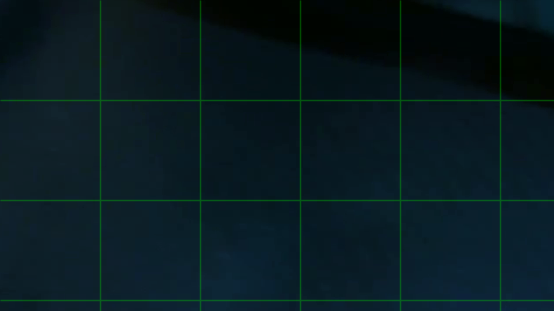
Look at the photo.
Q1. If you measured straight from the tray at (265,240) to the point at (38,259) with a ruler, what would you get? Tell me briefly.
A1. It's about 8.3 centimeters.

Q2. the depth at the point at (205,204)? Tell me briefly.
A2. I'd estimate 32.3 centimeters.

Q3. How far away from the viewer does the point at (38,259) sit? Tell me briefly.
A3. It's about 30.9 centimeters away.

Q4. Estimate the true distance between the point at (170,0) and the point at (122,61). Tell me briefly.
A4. Looks like 4.8 centimeters.

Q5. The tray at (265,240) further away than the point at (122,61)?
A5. No.

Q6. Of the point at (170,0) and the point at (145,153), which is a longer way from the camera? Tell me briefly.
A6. The more distant is the point at (170,0).

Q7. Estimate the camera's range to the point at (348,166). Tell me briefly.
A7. Roughly 33.3 centimeters from the viewpoint.

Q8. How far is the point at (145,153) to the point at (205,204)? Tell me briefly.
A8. About 3.9 centimeters, straight-line.

